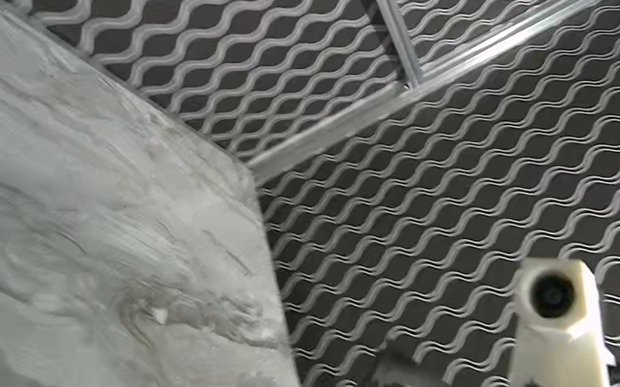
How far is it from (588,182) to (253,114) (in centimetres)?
61.0

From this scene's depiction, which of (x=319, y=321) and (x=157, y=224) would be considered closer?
(x=157, y=224)

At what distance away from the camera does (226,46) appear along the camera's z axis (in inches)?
26.77

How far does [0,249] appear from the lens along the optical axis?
402 millimetres

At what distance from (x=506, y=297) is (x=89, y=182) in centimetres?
59.6

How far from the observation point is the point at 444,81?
0.82m

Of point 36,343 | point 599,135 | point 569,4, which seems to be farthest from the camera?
point 569,4

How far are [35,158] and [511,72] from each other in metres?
0.75

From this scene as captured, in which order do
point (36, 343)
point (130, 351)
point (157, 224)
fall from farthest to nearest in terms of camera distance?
point (157, 224)
point (130, 351)
point (36, 343)

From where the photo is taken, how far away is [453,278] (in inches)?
27.50

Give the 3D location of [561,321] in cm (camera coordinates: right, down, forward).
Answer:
(11.8, 5.6, 18.2)

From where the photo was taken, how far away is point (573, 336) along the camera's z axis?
177mm

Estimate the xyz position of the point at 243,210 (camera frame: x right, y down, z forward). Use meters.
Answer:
(-0.114, 0.025, 0.802)

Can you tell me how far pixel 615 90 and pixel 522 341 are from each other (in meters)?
0.67

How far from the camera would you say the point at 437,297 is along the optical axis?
70.3 centimetres

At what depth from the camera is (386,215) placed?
0.80 metres

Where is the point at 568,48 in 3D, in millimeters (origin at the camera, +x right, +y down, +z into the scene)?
(497, -262, 715)

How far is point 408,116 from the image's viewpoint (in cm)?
84.6

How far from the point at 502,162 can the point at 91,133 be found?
62.5 cm

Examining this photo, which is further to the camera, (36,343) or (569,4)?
(569,4)

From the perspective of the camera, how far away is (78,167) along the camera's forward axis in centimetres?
51.0

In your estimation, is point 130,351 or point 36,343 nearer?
point 36,343

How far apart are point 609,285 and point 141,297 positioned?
63.0 cm
